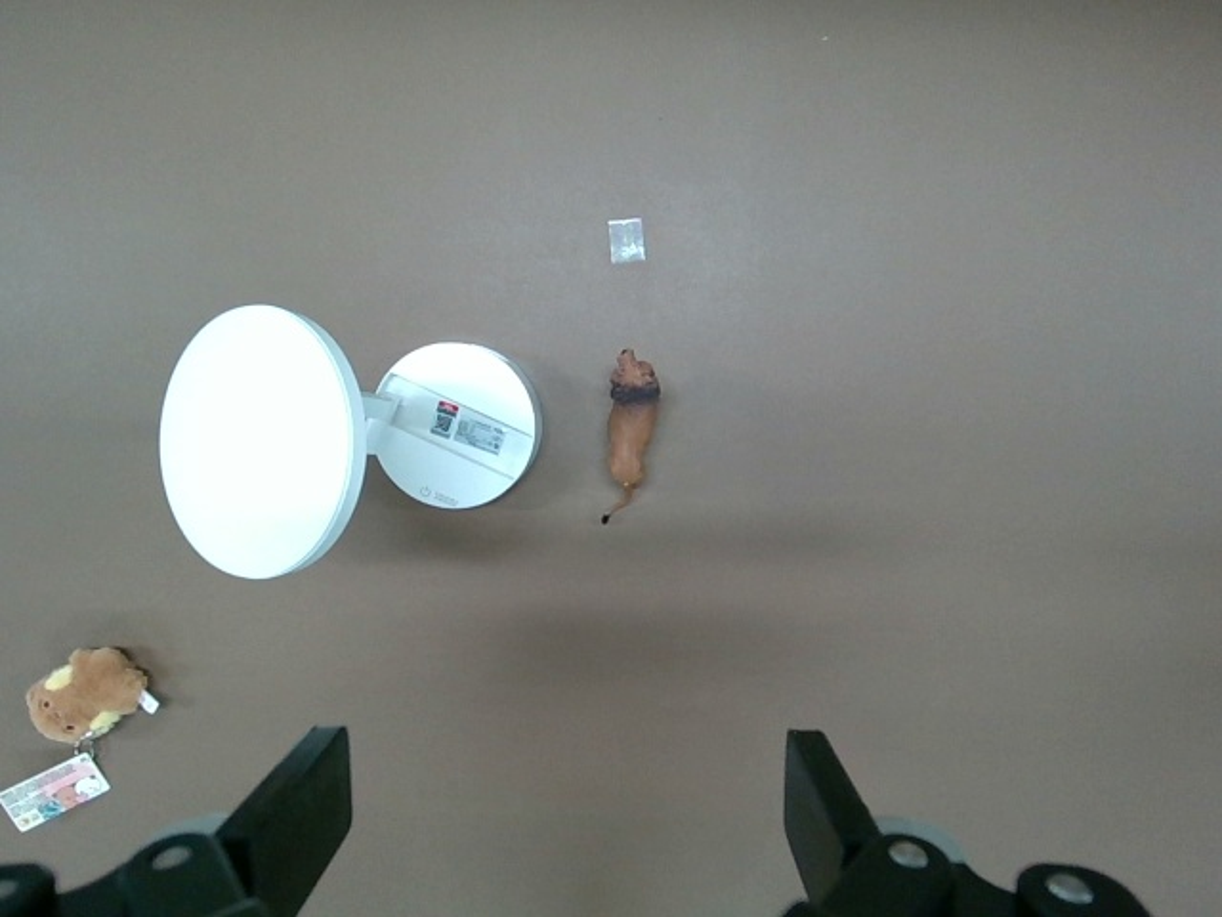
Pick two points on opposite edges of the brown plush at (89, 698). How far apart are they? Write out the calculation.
Real span: about 5.8 cm
Edge pixels: (63, 667), (112, 726)
Span in the image = sqrt((112 - 63)^2 + (726 - 667)^2) = 77 px
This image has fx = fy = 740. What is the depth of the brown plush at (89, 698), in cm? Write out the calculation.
Distance = focal length * real span / span in the image = 740 * 5.8 / 77 = 55.7 cm
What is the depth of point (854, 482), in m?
0.544
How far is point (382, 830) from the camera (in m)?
0.595
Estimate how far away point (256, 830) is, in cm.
11.4
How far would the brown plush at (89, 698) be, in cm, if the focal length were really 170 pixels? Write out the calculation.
Distance = focal length * real span / span in the image = 170 * 5.8 / 77 = 12.8 cm
